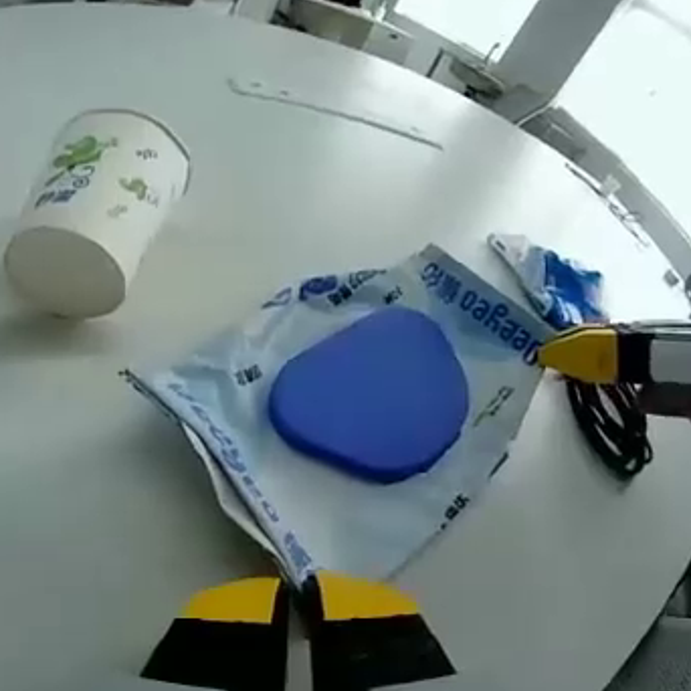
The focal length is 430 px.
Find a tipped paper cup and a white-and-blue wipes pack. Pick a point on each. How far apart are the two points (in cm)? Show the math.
Tipped paper cup: at (97, 211), depth ≈ 12.8 cm
White-and-blue wipes pack: at (227, 392), depth ≈ 15.4 cm
Offset in the image plane ≈ 7.8 cm
Depth offset = 15.4 - 12.8 = 2.6 cm
Straight-line distance = sqrt(offset in the image plane^2 + depth offset^2) = sqrt(7.8^2 + 2.6^2) = 8.2 cm
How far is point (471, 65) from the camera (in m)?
2.134
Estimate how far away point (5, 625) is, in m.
0.094
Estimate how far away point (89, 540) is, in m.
0.121
